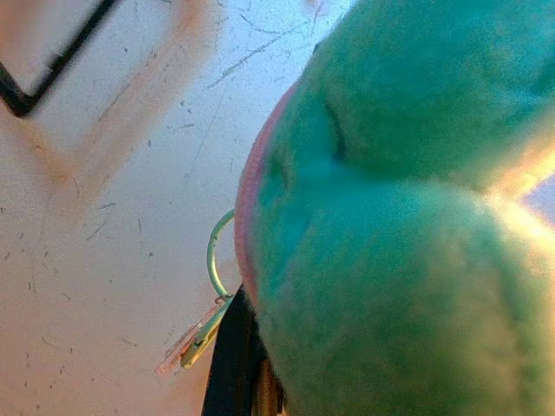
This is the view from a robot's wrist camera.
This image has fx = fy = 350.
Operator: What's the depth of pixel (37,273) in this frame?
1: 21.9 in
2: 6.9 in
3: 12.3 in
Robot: 2
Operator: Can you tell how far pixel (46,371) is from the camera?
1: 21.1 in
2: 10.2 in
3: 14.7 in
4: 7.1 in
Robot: 4
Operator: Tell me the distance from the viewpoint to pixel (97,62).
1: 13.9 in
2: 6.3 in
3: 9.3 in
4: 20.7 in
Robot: 2
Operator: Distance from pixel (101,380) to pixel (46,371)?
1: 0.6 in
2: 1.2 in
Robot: 2
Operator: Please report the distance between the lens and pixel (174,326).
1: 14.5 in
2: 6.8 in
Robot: 2
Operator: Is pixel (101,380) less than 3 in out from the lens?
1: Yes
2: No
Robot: 2
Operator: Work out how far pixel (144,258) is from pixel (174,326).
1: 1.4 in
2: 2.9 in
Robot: 1
